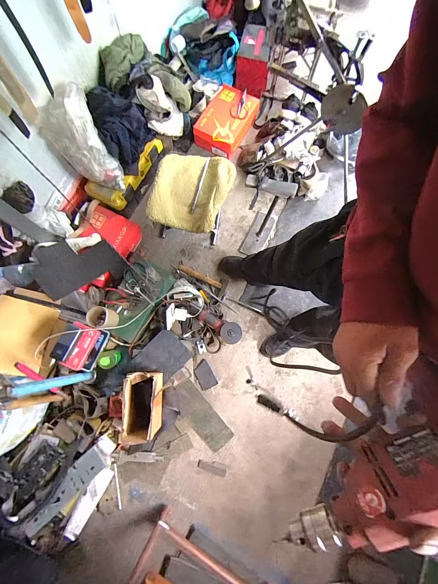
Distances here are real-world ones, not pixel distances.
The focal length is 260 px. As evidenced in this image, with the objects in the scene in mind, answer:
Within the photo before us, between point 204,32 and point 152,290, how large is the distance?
3.433 ft

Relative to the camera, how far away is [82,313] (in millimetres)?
989

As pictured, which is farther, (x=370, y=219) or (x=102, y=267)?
(x=102, y=267)

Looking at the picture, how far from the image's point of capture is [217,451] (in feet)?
3.395

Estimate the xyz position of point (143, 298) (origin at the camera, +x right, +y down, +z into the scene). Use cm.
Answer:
(-29.3, 2.3, 101.9)

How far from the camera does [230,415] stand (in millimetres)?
1063

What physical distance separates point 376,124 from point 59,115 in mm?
896

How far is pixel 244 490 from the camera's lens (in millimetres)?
1002

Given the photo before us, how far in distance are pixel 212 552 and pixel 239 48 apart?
193.7cm

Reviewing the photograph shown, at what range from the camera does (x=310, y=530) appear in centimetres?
25.1

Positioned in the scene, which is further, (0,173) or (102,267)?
(102,267)

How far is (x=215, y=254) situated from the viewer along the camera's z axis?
4.092 feet

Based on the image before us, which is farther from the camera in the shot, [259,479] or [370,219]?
[259,479]

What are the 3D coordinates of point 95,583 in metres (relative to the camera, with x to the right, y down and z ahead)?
(-0.435, 1.027, 0.928)

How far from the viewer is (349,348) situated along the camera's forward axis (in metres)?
0.273

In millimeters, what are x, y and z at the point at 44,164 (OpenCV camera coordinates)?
(-601, -441, 908)

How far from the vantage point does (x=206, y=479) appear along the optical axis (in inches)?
39.75

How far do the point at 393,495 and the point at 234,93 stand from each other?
1.464 m

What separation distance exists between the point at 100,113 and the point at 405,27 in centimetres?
167.7

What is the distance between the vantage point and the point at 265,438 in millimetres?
1056

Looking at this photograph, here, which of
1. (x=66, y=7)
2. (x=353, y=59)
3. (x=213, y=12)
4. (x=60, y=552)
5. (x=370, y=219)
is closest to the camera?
(x=370, y=219)

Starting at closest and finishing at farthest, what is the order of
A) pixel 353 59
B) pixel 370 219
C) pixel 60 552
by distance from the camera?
pixel 370 219 → pixel 353 59 → pixel 60 552

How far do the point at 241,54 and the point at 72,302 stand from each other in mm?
1212
